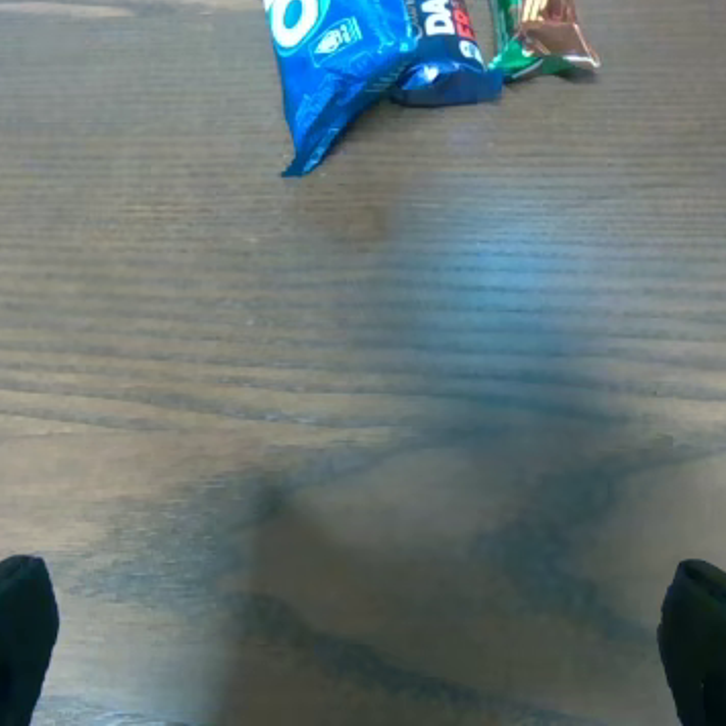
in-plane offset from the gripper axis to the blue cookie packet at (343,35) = Left: 0.2cm and up: 7.3cm.
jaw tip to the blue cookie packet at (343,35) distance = 16.5cm.
